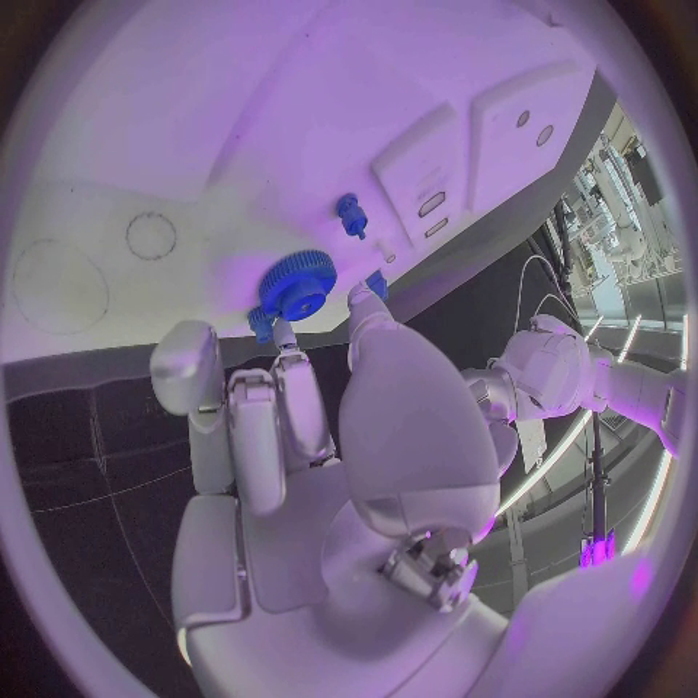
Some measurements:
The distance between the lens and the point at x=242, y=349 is 0.212m.
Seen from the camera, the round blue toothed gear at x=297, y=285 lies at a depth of 0.129m.
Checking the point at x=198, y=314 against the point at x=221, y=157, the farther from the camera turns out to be the point at x=198, y=314.
